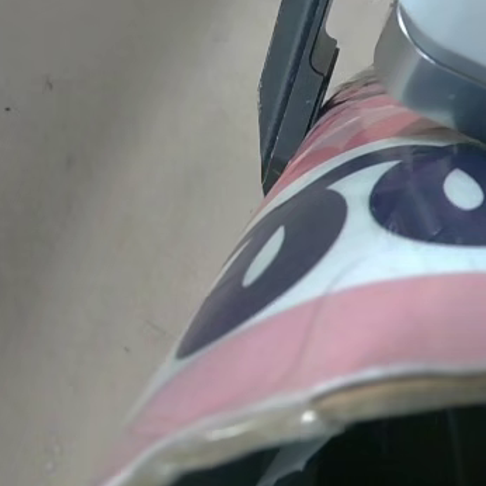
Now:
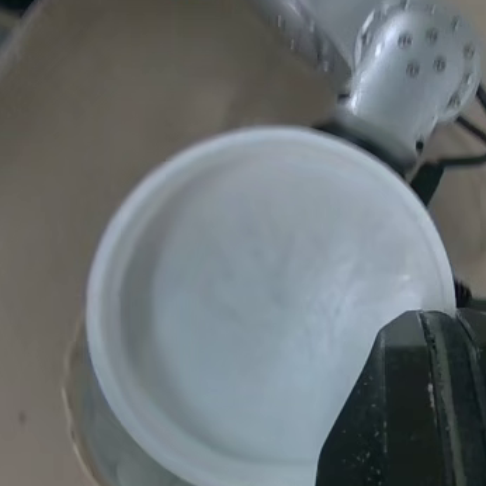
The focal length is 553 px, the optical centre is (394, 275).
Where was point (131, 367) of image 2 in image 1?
moved
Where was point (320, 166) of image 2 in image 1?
moved
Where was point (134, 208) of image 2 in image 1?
moved
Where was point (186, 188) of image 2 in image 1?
moved
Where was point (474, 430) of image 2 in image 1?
on the gripper
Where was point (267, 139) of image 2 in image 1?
moved
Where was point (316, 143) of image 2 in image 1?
moved
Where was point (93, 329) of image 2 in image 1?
moved
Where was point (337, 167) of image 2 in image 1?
moved
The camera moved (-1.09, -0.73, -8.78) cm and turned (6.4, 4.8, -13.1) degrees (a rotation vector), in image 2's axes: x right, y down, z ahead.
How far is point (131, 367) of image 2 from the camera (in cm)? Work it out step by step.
In image 1: it moved, so can't triangulate
Depth ≈ 9.4 cm
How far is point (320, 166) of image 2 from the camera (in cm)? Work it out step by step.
In image 1: it moved, so can't triangulate
Depth ≈ 10.4 cm
